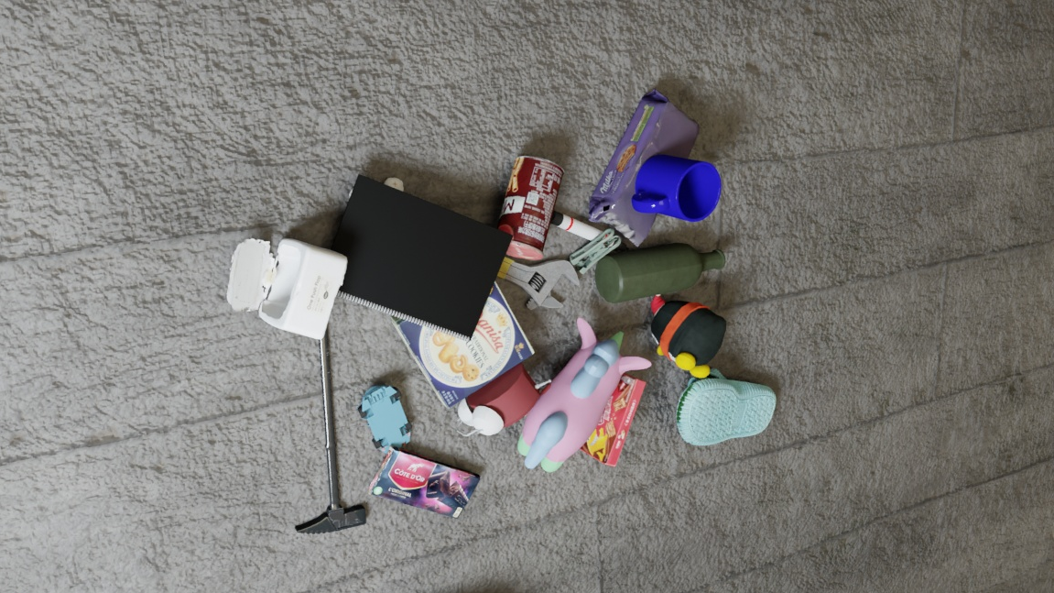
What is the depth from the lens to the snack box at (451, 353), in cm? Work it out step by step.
Edges: (418, 368), (512, 311)
True size across the view ≈ 14.7 cm
Size in the image = √((512 - 418)² + (368 - 311)²) = 110 px
Focal length ≈ 840 px
Depth = focal length × true size / size in the image = 840 × 14.7 / 110 = 112.3 cm
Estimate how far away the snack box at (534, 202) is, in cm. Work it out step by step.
Edges: (540, 158), (515, 258)
True size across the view ≈ 13.7 cm
Size in the image = √((540 - 515)² + (258 - 158)²) = 103 px
Depth = focal length × true size / size in the image = 840 × 13.7 / 103 = 111.7 cm
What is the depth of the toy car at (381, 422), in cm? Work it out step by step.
Edges: (374, 385), (396, 448)
True size across the view ≈ 8.9 cm
Size in the image = √((396 - 374)² + (448 - 385)²) = 67 px
Depth = focal length × true size / size in the image = 840 × 8.9 / 67 = 111.6 cm
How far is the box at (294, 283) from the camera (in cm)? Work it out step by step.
Edges: (230, 264), (337, 295)
True size across the view ≈ 12.9 cm
Size in the image = √((337 - 230)² + (295 - 264)²) = 111 px
Depth = focal length × true size / size in the image = 840 × 12.9 / 111 = 97.6 cm
